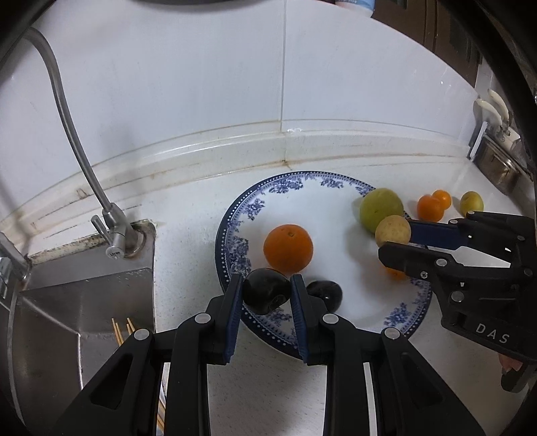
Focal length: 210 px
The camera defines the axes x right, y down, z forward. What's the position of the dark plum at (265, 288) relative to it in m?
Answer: (0.000, 0.031, 0.102)
